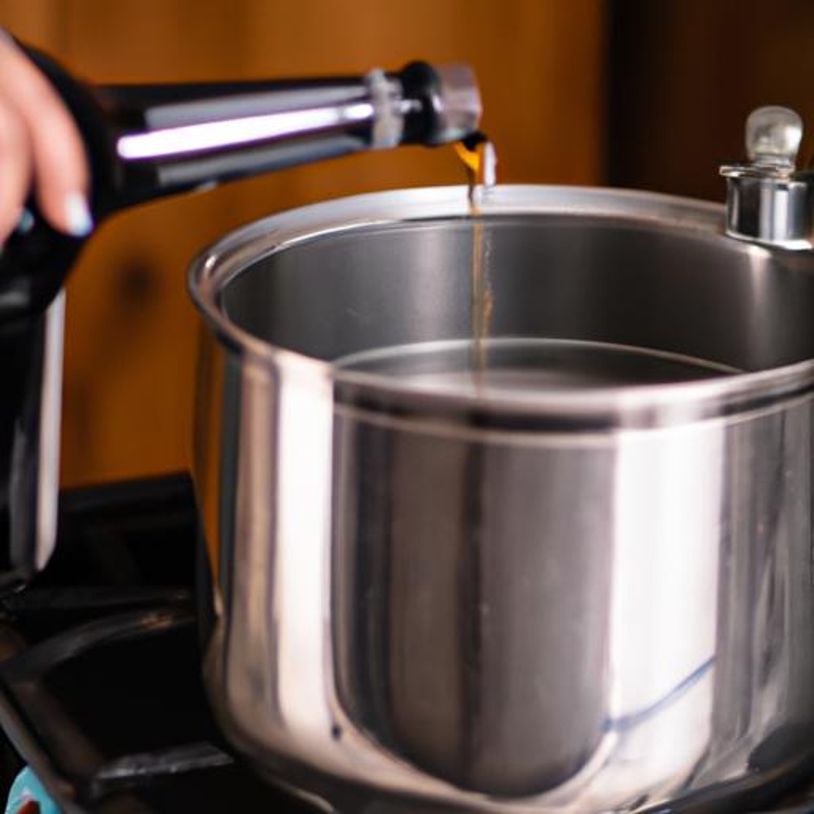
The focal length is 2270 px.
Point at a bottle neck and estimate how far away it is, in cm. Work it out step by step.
Position in the image: (228, 132)
Edge pixels: (107, 148), (396, 100)
Span in the image = √((396 - 107)² + (148 - 100)²) = 293 px
Actual span ≈ 8.0 cm
Distance from the camera = focal length · actual span / span in the image = 2270 · 8.0 / 293 = 62.0 cm
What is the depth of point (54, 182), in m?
0.584
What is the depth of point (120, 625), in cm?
72.0
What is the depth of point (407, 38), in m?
0.879
